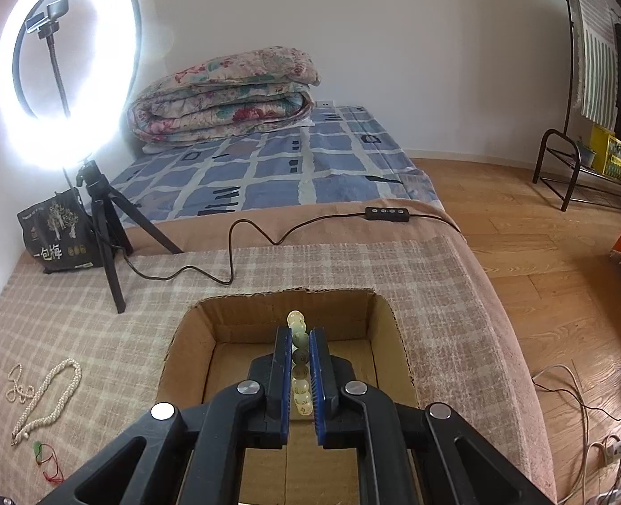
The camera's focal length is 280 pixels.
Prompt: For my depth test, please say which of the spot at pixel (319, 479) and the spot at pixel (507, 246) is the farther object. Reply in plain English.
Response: The spot at pixel (507, 246) sits farther back.

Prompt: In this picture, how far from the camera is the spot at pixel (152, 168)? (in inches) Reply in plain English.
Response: It's 31.4 inches away.

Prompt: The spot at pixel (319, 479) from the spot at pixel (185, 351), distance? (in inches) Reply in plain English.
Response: The distance is about 5.9 inches.

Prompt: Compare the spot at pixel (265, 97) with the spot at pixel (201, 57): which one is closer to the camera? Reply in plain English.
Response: The spot at pixel (265, 97), I think.

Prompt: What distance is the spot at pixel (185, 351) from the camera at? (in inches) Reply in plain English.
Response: About 7.9 inches from the camera.

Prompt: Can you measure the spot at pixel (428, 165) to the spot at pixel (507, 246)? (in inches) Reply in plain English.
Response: Roughly 28.0 inches in a straight line.

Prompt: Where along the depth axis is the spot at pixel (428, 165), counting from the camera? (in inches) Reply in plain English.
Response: Depth: 54.3 inches.

